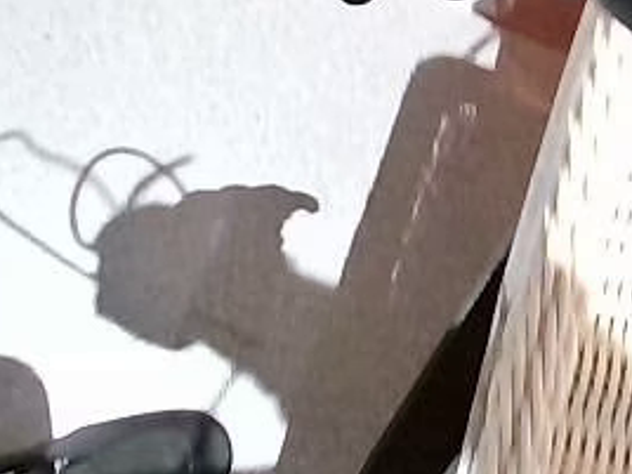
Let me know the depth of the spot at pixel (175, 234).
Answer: 530 mm
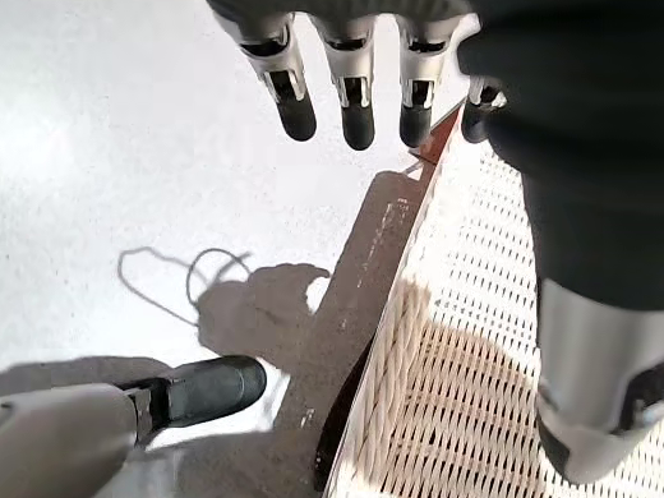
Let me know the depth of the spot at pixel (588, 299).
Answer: 63 mm
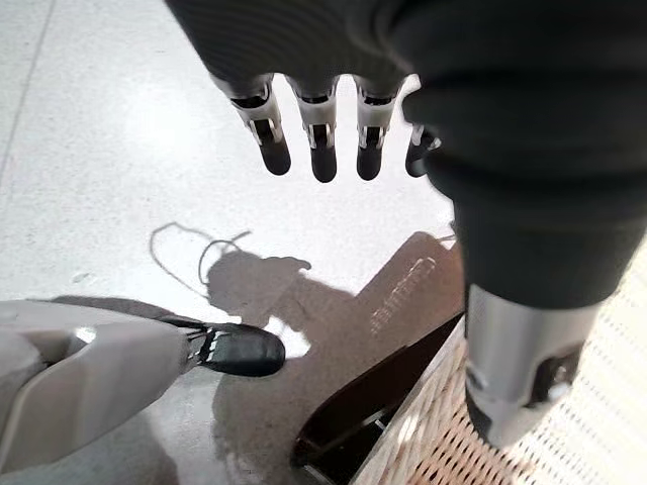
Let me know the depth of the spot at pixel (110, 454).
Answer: 415 mm
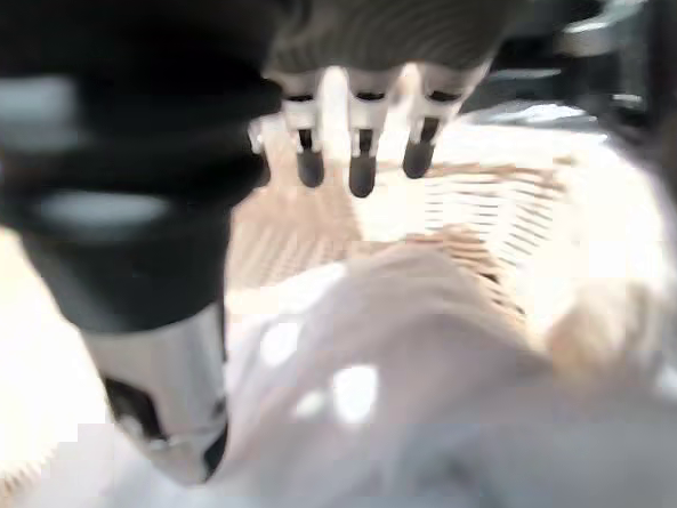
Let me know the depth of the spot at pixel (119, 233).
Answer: 55 mm
